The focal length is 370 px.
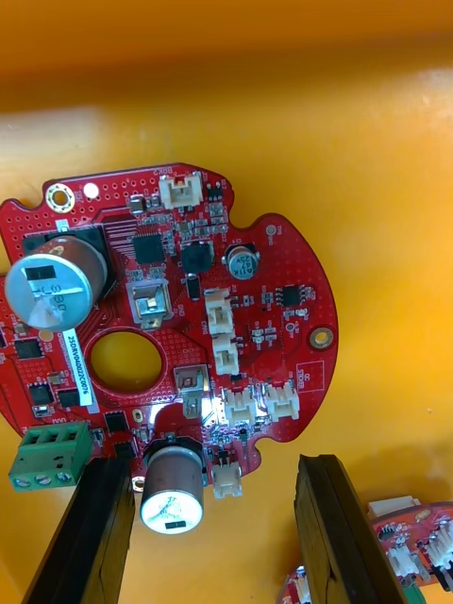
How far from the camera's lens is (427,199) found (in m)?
0.104

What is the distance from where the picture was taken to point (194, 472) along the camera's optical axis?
0.102 meters

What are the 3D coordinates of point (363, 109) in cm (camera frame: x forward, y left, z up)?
(9.1, -3.6, 4.5)

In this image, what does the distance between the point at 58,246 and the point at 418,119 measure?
93 millimetres

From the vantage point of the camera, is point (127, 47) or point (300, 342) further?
point (300, 342)

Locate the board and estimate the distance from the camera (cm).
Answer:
(170, 311), 8.9 cm

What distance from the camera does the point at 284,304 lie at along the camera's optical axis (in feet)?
0.301

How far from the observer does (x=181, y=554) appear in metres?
0.138

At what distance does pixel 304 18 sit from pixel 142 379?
9.5cm

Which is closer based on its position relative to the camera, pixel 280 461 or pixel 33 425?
pixel 33 425

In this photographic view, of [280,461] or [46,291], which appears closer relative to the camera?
[46,291]

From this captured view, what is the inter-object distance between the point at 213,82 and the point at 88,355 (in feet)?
0.234

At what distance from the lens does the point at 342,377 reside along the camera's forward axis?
122mm

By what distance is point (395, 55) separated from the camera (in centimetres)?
8.8

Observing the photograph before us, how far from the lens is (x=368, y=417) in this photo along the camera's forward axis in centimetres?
13.2

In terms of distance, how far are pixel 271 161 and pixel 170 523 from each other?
97mm

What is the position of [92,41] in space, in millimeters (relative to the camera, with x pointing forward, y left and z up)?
(75, 25, 51)

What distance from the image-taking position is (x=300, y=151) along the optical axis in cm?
9.2
